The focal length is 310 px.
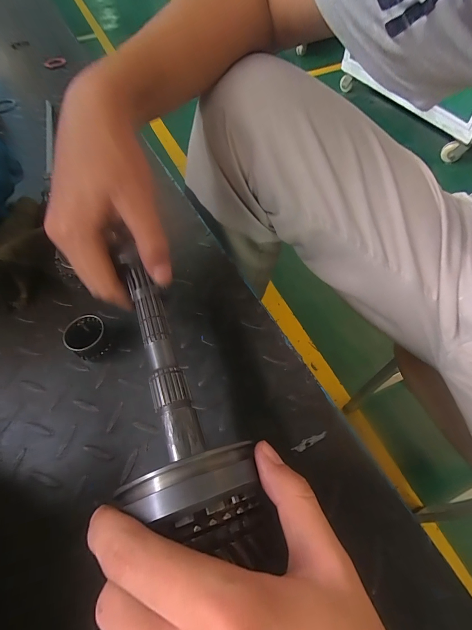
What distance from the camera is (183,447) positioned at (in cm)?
17.3

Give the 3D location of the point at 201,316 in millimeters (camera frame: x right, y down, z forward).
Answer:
(-33, 1, 290)

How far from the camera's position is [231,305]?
294 mm

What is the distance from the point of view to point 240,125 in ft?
1.050

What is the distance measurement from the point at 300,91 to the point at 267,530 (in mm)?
381

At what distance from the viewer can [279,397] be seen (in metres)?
0.242

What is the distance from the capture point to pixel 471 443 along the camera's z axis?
43.9 cm

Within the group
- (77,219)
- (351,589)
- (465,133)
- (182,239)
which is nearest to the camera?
(351,589)

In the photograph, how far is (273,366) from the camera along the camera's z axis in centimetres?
25.7

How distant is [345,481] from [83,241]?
0.239 m

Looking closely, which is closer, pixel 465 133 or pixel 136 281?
pixel 136 281

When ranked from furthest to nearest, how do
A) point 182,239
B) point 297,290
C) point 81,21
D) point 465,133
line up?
point 81,21
point 465,133
point 297,290
point 182,239

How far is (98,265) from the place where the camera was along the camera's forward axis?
21.9cm

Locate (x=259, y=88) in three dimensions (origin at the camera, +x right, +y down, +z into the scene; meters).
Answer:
(0.024, -0.229, 0.312)

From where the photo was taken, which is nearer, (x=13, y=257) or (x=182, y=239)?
(x=13, y=257)

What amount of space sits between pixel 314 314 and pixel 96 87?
928mm

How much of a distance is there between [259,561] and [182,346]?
0.562ft

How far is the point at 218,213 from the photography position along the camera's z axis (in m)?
0.391

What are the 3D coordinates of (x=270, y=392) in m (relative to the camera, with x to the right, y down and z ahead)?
(0.027, 0.062, 0.246)

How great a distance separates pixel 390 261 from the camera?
383 mm

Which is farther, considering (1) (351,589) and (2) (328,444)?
(2) (328,444)

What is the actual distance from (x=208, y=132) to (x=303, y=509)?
355 millimetres

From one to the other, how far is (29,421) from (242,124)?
13.36 inches
